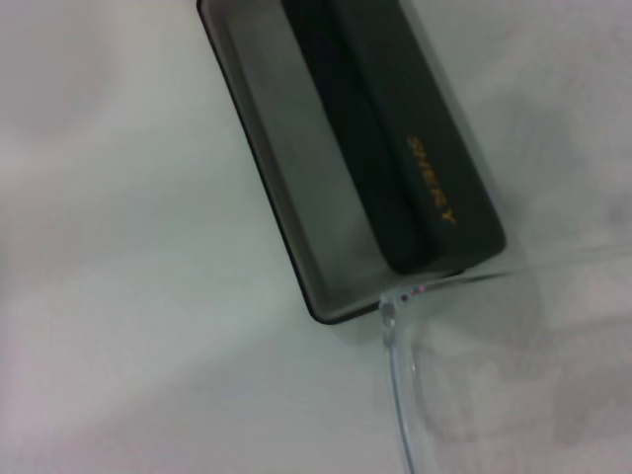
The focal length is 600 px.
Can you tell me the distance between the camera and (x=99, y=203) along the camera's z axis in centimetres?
27.8

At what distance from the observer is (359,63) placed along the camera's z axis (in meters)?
0.184

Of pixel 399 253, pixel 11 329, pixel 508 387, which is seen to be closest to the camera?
pixel 399 253

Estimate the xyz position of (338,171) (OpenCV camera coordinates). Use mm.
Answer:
(7, -29, 255)

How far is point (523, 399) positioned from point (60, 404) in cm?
19.1

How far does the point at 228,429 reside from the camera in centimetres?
24.4

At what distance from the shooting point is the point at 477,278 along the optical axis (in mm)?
231

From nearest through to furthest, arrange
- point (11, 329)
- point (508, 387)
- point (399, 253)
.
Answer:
point (399, 253) < point (508, 387) < point (11, 329)

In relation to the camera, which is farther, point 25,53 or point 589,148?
point 25,53

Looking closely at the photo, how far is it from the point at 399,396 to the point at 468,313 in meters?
0.042

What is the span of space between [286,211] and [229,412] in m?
0.086

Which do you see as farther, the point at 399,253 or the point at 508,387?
the point at 508,387

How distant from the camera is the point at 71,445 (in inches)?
10.10

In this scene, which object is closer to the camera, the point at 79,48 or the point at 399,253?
the point at 399,253

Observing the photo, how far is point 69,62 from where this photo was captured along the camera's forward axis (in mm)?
299

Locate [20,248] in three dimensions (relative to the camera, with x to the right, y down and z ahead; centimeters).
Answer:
(-14.1, 0.4, 28.1)

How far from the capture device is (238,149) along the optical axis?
0.881ft

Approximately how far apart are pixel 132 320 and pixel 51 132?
10.4 cm

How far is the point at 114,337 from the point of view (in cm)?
26.2

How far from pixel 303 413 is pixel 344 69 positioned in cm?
13.4

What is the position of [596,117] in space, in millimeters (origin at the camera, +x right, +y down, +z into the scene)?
(105, -47, 231)

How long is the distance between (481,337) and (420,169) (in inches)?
3.22

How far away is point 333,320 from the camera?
243 millimetres
